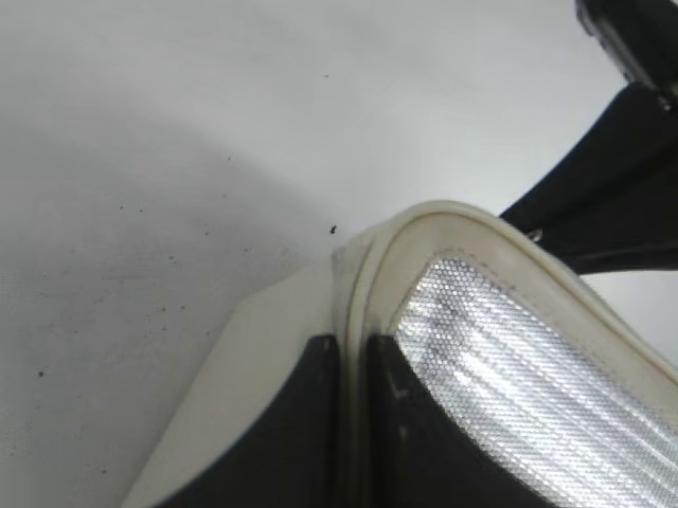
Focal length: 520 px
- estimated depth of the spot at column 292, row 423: 8.2 centimetres
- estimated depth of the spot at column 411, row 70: 30.5 centimetres
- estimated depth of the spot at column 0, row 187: 21.7 centimetres
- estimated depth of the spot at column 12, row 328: 20.8 centimetres
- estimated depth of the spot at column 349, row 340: 10.8 centimetres
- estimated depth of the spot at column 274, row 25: 27.8 centimetres
